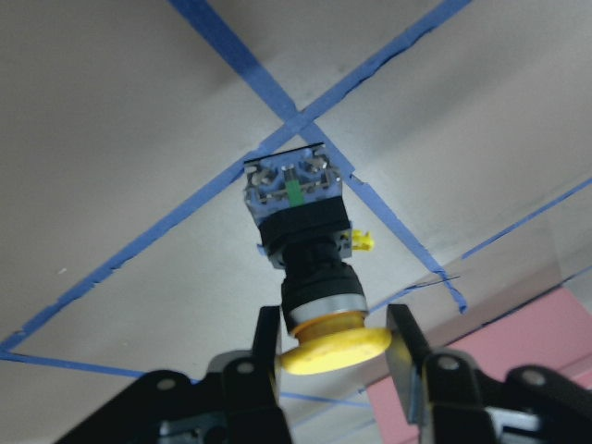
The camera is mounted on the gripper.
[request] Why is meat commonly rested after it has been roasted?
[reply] Resting allows the juices to redistribute, so that less liquid is lost when the meat is carved.
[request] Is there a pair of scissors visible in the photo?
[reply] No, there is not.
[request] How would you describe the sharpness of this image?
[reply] Somewhat soft and slightly blurry
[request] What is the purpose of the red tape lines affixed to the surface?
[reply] The tape lines on the surface are blue rather than red, and their purpose is not evident from the photo.
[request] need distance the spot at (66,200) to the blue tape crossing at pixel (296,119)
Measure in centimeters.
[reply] around 11.4 centimetres
